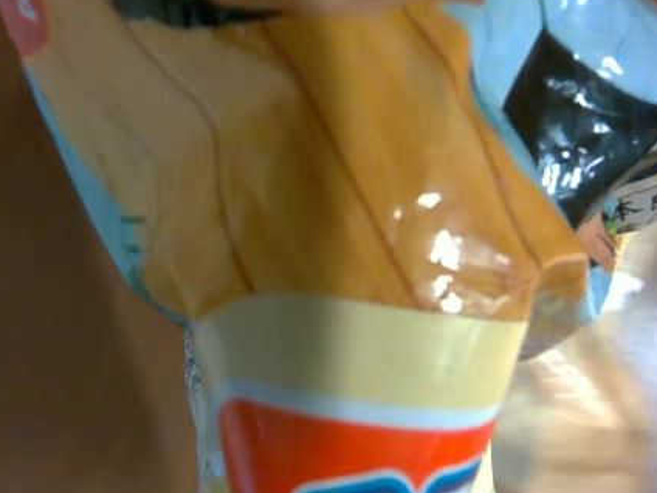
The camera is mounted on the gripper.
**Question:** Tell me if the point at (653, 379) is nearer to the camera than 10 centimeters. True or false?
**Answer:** false

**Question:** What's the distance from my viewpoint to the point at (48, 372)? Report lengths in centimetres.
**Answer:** about 27.7 centimeters

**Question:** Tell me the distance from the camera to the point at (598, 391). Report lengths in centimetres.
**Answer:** about 28.3 centimeters

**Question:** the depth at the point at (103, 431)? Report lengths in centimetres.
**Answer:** about 27.6 centimeters

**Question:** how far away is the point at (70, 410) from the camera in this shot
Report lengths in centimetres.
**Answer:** about 27.6 centimeters

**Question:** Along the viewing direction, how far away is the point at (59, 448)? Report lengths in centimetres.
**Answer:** about 27.5 centimeters

